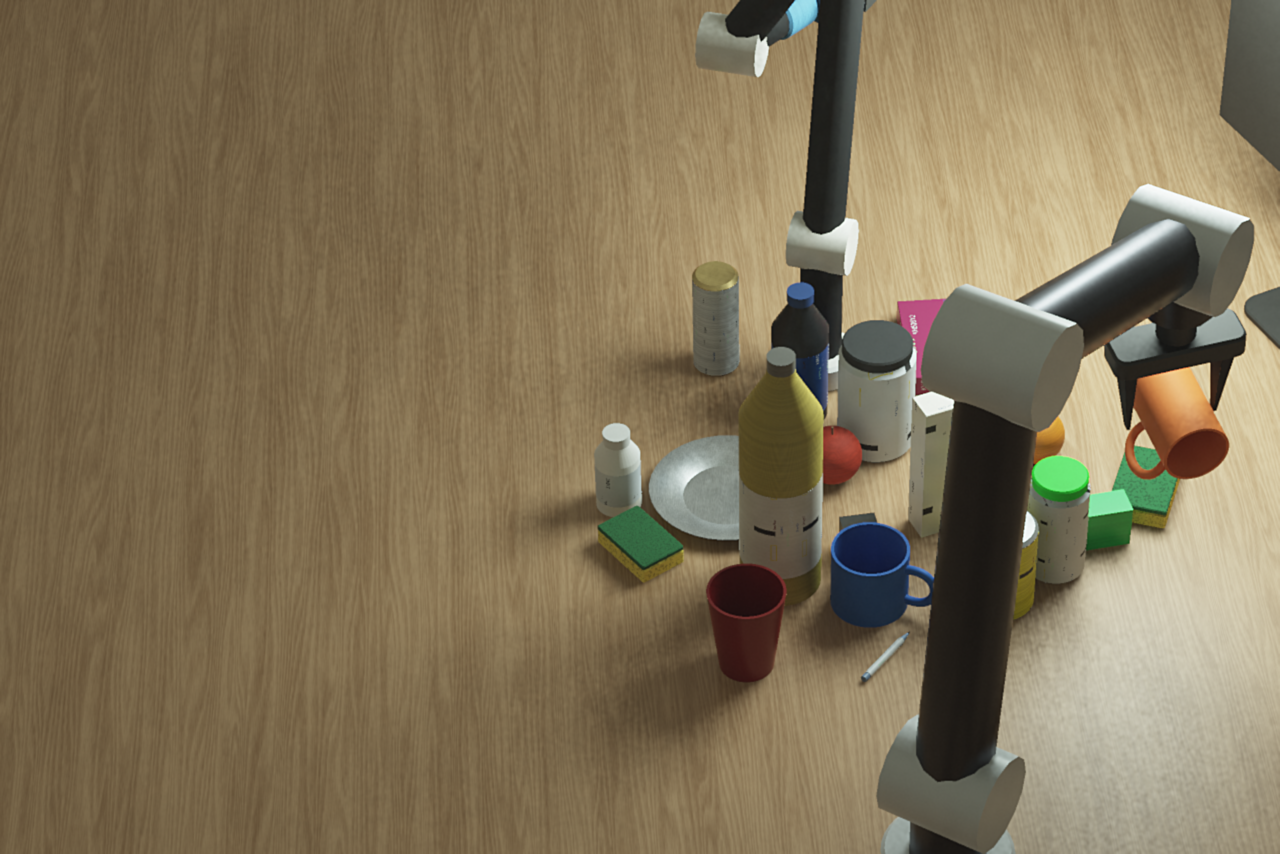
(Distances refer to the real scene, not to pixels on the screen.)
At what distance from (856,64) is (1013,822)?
85.9 cm

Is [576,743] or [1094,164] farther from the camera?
[1094,164]

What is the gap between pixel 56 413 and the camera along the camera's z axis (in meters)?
3.975

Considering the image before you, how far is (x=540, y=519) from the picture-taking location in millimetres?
3819

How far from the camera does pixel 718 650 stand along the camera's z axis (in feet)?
11.843

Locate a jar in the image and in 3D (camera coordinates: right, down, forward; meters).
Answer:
(877, 388), at (0.260, -0.042, 3.798)

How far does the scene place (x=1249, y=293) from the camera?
408.7 centimetres

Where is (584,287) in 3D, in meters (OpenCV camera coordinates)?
(-0.066, -0.166, 4.126)

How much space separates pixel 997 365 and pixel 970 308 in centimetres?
6.0

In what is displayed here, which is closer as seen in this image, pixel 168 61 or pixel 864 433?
pixel 864 433

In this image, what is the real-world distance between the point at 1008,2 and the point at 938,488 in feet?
3.414

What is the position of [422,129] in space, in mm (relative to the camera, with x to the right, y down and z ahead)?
(-275, -376, 4376)

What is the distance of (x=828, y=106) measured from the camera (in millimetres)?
3780

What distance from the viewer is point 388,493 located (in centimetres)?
385.7

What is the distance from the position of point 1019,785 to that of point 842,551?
44.5 centimetres

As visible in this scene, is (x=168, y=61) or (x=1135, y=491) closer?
(x=1135, y=491)

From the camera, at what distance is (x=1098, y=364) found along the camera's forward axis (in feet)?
13.110

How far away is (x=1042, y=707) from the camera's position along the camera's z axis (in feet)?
11.753

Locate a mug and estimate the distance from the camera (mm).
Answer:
(873, 575), 3629 mm
